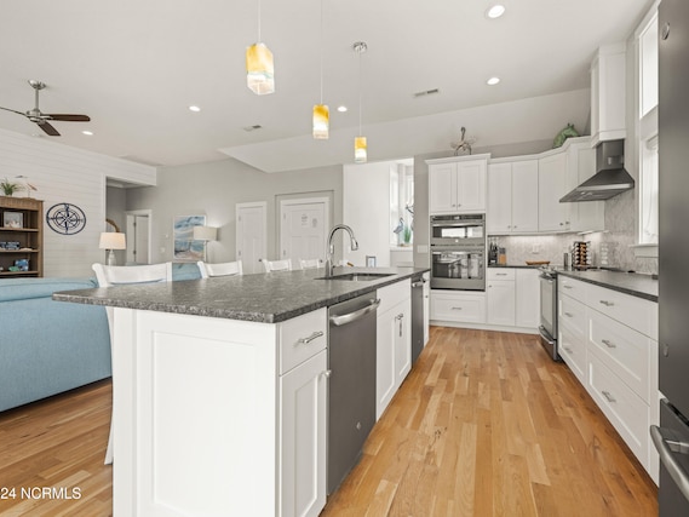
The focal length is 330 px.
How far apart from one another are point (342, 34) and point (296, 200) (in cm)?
376

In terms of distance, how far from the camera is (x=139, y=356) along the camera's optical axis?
1.17 m

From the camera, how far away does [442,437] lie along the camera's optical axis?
1.79m

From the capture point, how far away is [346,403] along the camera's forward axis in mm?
1361

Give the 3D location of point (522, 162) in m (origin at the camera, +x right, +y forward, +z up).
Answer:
(2.35, 4.18, 1.26)

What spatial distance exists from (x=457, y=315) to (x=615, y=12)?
11.1ft

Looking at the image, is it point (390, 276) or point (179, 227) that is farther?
point (179, 227)

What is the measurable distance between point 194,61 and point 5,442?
3.31 meters

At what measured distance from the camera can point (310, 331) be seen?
1101 millimetres

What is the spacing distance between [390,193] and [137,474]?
596cm

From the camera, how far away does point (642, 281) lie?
6.03ft

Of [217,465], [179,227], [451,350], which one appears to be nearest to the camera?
[217,465]

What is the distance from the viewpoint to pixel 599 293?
189 centimetres

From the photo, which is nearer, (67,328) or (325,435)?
(325,435)

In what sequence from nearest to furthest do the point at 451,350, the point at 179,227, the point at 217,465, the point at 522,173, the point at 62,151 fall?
the point at 217,465 < the point at 451,350 < the point at 522,173 < the point at 62,151 < the point at 179,227

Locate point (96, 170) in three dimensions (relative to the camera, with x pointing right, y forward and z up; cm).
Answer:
(-479, 654, 171)

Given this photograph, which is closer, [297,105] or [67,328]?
[67,328]

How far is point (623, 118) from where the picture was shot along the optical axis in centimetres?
289

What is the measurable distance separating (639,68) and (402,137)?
9.19 feet

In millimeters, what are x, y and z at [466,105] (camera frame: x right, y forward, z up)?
(1574, 4097, 1953)

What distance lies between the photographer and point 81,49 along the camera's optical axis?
3177 mm

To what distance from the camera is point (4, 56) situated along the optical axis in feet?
11.0

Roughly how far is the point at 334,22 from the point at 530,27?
1.64m
